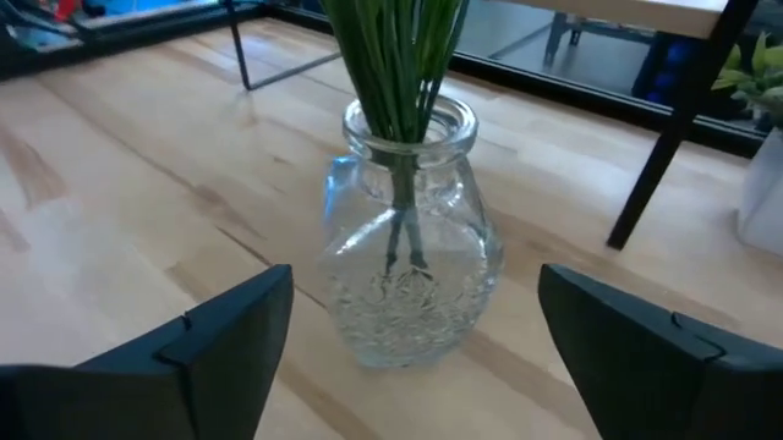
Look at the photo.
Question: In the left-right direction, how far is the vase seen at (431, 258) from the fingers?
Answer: Right: 0.5cm.

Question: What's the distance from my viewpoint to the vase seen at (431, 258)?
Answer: About 14.6cm.

